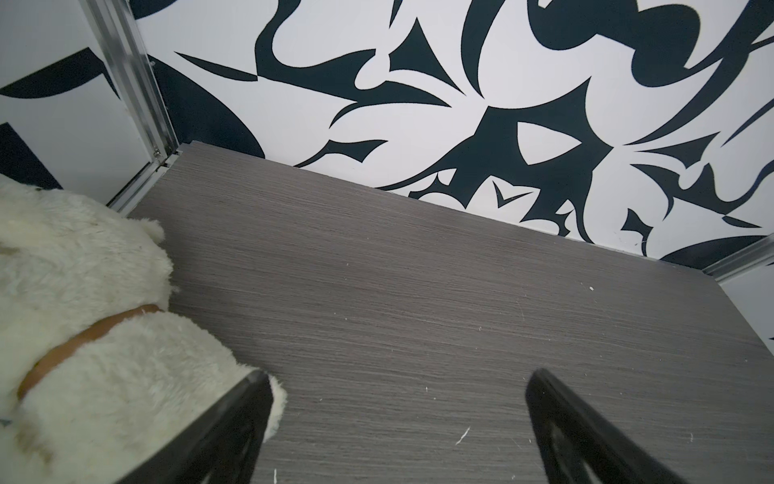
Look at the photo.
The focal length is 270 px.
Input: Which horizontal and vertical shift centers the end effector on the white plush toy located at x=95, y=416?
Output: 173 millimeters to the left / 71 millimeters down
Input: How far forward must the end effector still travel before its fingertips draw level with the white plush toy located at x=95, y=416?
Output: ~33 millimeters
